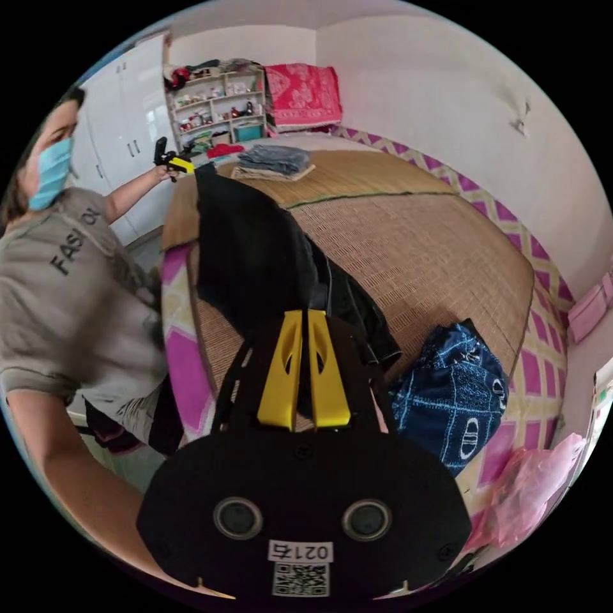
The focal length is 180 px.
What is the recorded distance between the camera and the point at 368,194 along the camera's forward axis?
0.864m

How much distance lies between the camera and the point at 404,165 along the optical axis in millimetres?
1333

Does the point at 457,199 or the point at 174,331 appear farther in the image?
the point at 457,199

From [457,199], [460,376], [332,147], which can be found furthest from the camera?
[332,147]

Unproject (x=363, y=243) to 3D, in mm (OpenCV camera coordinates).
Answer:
(200, -258, 639)

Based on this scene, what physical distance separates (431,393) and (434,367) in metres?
0.064

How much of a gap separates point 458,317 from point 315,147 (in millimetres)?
2020

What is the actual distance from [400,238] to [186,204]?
3.602ft

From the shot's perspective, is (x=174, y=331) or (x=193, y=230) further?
(x=193, y=230)

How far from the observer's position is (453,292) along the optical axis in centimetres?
54.7

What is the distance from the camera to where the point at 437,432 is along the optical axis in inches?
11.24

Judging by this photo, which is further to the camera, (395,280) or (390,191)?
(390,191)

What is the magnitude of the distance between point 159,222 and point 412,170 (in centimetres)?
323.7

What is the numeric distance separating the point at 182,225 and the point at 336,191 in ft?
2.569

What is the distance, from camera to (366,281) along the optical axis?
54.4cm

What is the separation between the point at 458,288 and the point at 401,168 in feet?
4.763

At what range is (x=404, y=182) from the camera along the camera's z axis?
104.6 centimetres

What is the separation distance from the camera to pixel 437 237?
714 mm

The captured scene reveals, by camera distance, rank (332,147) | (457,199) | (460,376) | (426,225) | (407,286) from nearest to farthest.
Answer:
1. (460,376)
2. (407,286)
3. (426,225)
4. (457,199)
5. (332,147)

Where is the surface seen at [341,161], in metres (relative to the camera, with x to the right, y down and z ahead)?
(0.256, -1.211, 1.168)

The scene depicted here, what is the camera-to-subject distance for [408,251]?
25.23 inches

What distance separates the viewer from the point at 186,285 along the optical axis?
1.675 feet

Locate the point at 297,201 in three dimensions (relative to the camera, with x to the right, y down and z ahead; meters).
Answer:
(-0.055, -0.523, 0.771)
